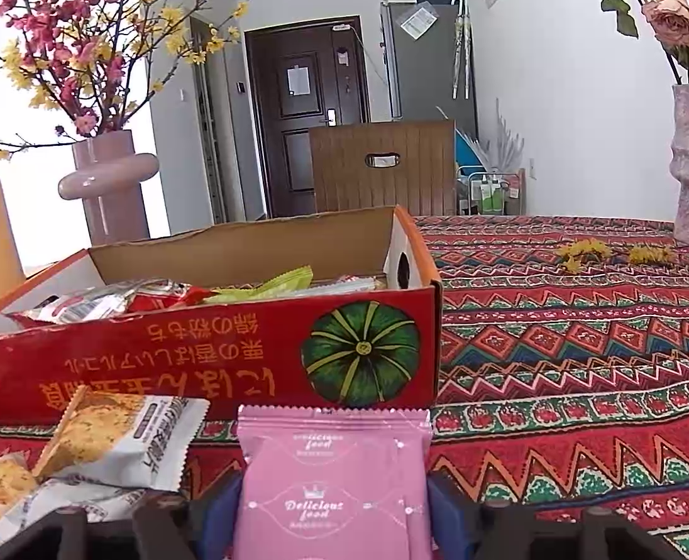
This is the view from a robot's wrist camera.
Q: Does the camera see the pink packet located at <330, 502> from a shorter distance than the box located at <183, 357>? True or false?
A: True.
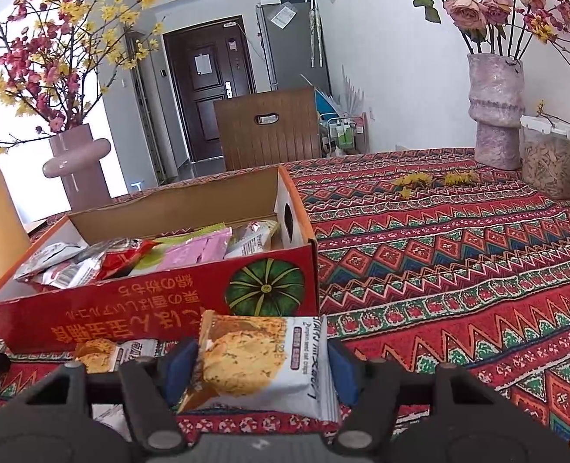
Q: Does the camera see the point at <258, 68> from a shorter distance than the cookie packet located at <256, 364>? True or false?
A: False.
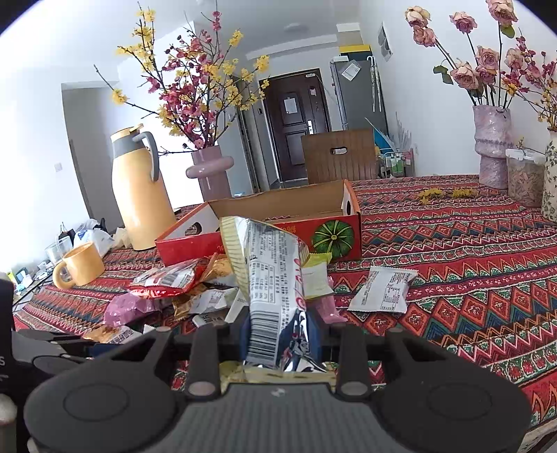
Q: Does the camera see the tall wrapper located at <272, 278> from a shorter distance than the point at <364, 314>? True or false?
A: True.
